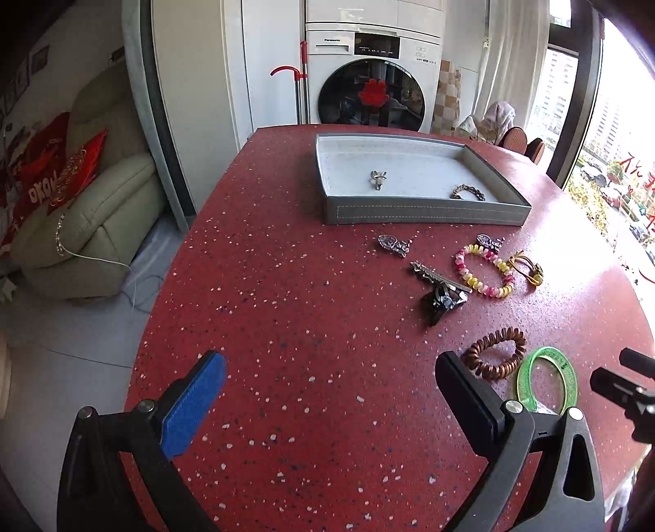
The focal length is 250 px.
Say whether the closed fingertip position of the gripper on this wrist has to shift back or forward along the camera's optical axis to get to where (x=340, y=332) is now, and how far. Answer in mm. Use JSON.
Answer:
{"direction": "forward", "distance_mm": 61}

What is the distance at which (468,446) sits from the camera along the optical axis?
0.424 feet

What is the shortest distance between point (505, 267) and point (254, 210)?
300mm

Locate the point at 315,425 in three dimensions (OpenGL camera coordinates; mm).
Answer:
(-10, -96, -147)

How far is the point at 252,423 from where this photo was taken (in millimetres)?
147

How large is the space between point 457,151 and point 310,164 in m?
0.28

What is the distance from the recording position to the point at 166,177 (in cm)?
82.8

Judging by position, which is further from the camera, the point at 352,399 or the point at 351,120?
the point at 351,120

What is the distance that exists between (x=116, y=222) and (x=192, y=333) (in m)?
0.79

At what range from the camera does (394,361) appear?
175 millimetres

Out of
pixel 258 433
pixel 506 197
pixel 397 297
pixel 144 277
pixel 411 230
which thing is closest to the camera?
pixel 258 433

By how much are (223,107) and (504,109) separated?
1075 millimetres

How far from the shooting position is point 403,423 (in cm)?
14.5

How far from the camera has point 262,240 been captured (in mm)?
259

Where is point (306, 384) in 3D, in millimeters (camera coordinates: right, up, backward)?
(-16, -73, -166)

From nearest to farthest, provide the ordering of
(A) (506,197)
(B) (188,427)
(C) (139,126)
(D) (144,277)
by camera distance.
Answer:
(B) (188,427)
(A) (506,197)
(C) (139,126)
(D) (144,277)

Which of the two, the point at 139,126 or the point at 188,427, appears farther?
the point at 139,126

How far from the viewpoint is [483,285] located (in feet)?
0.69

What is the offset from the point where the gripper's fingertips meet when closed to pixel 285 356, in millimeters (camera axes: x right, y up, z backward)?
(-33, -22, -49)

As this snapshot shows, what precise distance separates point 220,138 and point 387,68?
0.76 metres

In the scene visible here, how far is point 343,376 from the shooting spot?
169mm

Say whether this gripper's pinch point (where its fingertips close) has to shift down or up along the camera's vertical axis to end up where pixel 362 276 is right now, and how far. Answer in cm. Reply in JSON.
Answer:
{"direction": "up", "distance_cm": 3.7}

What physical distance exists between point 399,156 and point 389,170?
0.221 feet

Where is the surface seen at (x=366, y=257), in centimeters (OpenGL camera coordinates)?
(3.5, 2.2, -24.1)

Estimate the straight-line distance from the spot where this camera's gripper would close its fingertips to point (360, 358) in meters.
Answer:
0.06

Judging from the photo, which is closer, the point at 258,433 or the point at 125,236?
the point at 258,433

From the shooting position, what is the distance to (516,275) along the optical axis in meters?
0.23
